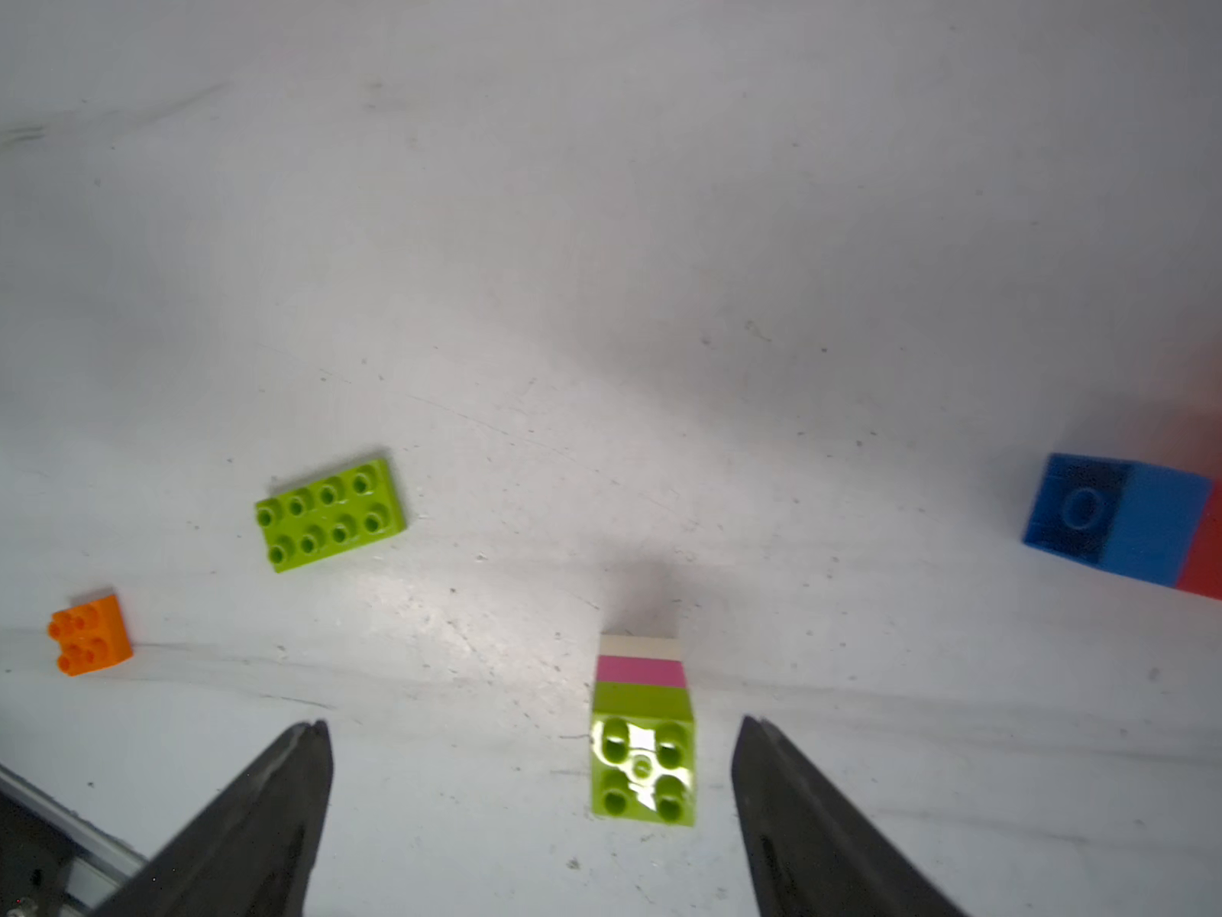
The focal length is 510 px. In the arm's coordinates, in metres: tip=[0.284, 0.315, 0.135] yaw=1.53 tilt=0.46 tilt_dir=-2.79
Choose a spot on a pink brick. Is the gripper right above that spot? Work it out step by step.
Pink brick: at (625, 670)
Going straight down, the gripper lands at: (592, 577)
Gap right in the picture ≈ 0.015 m
Gap up in the picture ≈ -0.022 m
Picture right, in the arm's axes = (cos(yaw), sin(yaw)) = (cos(1.53), sin(1.53)) = (0.041, 0.999)
Picture up, in the arm's axes = (-sin(yaw), cos(yaw)) = (-0.999, 0.041)
Move = gap right · picture right + gap up · picture up = 0.015 · (0.041, 0.999) + (-0.022) · (-0.999, 0.041) = (0.023, 0.014) m
Target = tip + move = (0.284, 0.315) + (0.023, 0.014) = (0.307, 0.329) m
Length of the move = √(0.023² + 0.014²) = 0.027 m
Lined up (within 0.02 m)? 0.027 ≥ 0.02, so no
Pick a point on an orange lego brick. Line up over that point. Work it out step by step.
Orange lego brick: at (86, 628)
Going straight down, the gripper lands at: (592, 577)
Gap right in the picture ≈ -0.243 m
Gap up in the picture ≈ -0.035 m
Picture right, in the arm's axes = (cos(yaw), sin(yaw)) = (cos(1.53), sin(1.53)) = (0.041, 0.999)
Picture up, in the arm's axes = (-sin(yaw), cos(yaw)) = (-0.999, 0.041)
Move = gap right · picture right + gap up · picture up = -0.243 · (0.041, 0.999) + (-0.035) · (-0.999, 0.041) = (0.025, -0.244) m
Target = tip + move = (0.284, 0.315) + (0.025, -0.244) = (0.309, 0.071) m
Length of the move = √(0.025² + (-0.244)²) = 0.245 m
Lined up before the move (within 0.02 m)? 0.245 ≥ 0.02, so no
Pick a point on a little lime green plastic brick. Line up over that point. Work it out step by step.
Little lime green plastic brick: at (341, 513)
Going straight down, the gripper lands at: (592, 577)
Gap right in the picture ≈ -0.108 m
Gap up in the picture ≈ 0.022 m
Picture right, in the arm's axes = (cos(yaw), sin(yaw)) = (cos(1.53), sin(1.53)) = (0.041, 0.999)
Picture up, in the arm's axes = (-sin(yaw), cos(yaw)) = (-0.999, 0.041)
Move = gap right · picture right + gap up · picture up = -0.108 · (0.041, 0.999) + 0.022 · (-0.999, 0.041) = (-0.026, -0.107) m
Target = tip + move = (0.284, 0.315) + (-0.026, -0.107) = (0.258, 0.208) m
Length of the move = √((-0.026)² + (-0.107)²) = 0.110 m
Lined up before the move (within 0.02 m)? 0.110 ≥ 0.02, so no
